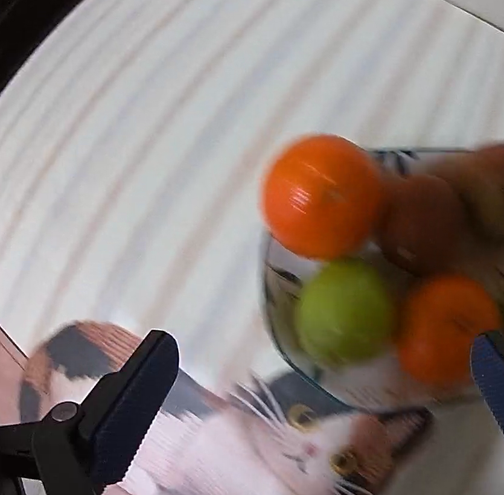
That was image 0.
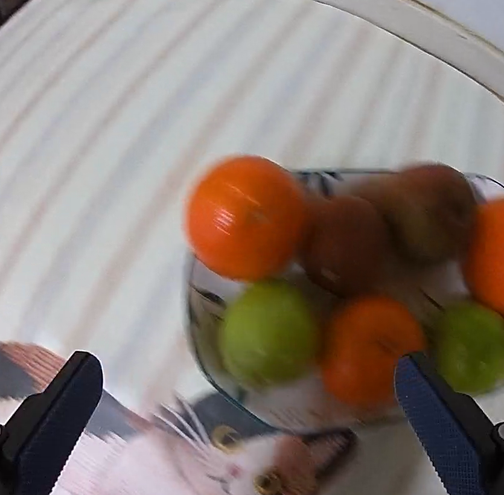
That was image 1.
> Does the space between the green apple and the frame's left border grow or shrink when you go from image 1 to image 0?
grow
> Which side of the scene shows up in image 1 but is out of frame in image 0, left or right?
right
